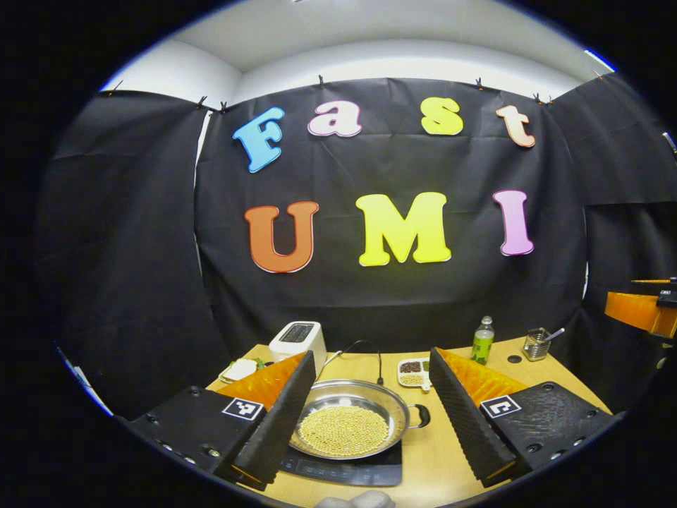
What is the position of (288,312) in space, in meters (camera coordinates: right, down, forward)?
(-0.208, 0.264, 0.864)

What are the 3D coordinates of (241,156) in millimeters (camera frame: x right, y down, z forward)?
(-472, -505, 898)

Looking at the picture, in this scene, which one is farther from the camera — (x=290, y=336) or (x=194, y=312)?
(x=194, y=312)

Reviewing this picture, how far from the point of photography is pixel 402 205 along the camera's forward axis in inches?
31.20

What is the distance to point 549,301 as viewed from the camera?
61.1 cm

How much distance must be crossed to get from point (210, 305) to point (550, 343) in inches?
51.42

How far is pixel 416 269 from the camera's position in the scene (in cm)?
77.8

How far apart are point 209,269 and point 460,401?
1.038 metres

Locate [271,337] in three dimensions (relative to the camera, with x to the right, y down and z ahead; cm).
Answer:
(-29.9, 39.7, 87.5)

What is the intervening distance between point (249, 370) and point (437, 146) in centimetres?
113.0

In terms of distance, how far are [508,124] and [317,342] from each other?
1.274 metres

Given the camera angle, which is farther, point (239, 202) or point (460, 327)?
point (239, 202)

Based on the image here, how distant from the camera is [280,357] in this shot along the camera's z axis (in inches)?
21.55

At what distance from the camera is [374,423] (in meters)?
0.344

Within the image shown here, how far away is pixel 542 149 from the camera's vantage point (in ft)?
1.847

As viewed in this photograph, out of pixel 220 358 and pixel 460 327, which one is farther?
pixel 220 358

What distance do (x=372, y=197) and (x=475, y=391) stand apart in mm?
799

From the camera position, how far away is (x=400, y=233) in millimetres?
793

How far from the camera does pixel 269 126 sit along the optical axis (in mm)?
875

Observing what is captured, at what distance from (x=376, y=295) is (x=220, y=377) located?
25.41 inches

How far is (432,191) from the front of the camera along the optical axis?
766 millimetres
